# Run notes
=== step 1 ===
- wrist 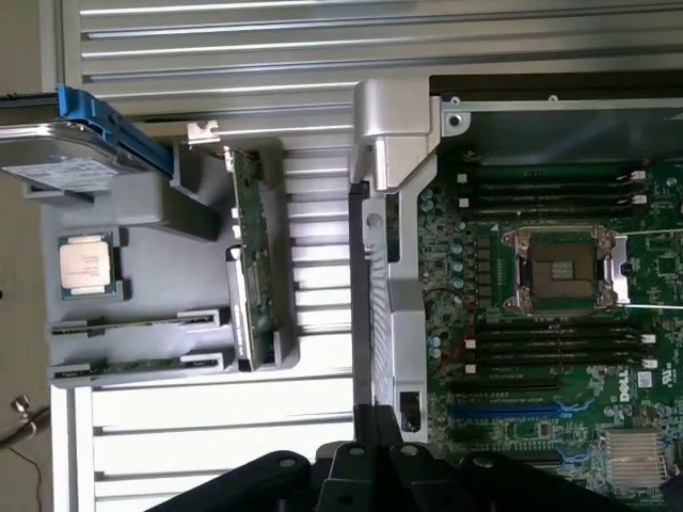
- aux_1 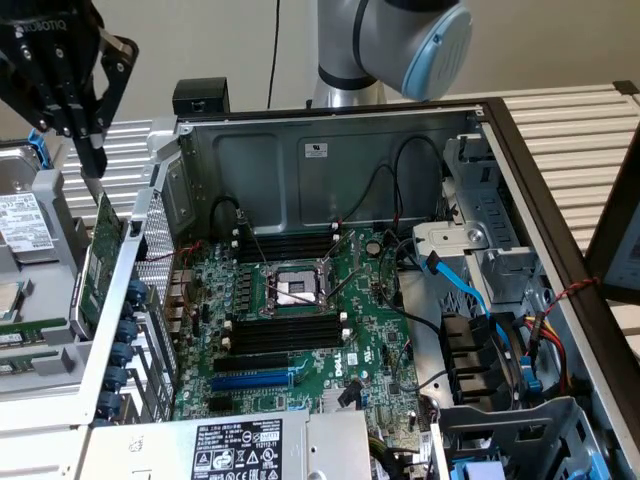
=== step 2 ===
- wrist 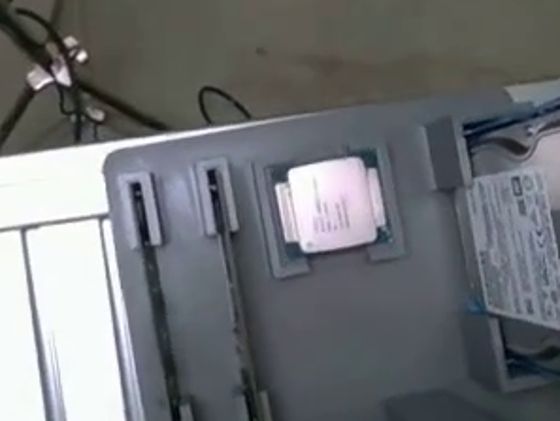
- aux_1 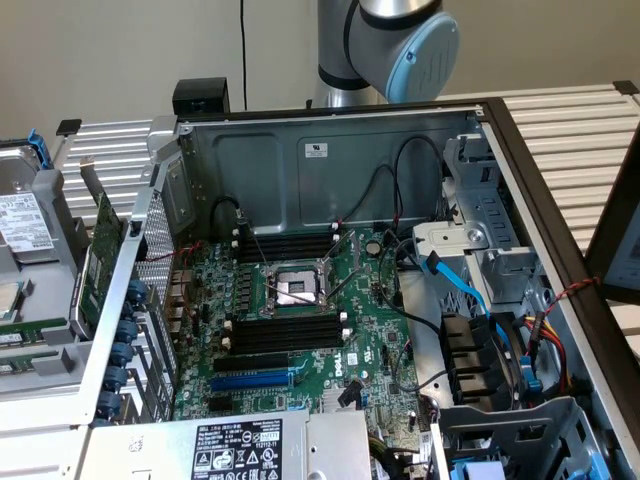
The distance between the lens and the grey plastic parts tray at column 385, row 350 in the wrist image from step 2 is 374 mm.
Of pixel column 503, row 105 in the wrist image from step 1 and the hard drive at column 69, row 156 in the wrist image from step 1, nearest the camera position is pixel column 503, row 105 in the wrist image from step 1.
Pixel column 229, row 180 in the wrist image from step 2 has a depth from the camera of 345 mm.
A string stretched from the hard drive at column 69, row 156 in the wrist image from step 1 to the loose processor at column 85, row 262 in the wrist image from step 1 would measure 125 mm.
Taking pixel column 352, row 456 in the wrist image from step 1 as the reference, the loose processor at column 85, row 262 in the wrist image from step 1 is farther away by 252 mm.
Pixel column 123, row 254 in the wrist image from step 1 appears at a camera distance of 371 mm.
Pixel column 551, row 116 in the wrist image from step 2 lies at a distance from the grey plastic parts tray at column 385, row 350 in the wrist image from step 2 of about 148 mm.
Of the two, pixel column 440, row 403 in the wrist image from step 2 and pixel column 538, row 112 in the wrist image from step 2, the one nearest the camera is pixel column 538, row 112 in the wrist image from step 2.
